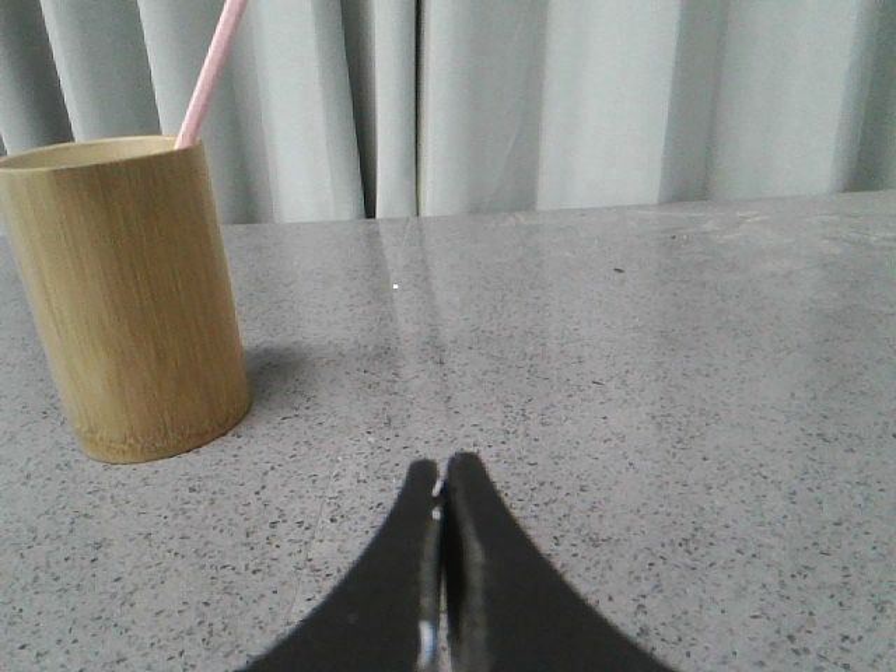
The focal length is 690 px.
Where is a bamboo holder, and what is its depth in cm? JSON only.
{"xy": [114, 230], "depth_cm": 26.4}
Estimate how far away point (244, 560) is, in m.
0.242
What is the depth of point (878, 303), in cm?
41.7
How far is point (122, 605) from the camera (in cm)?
22.6
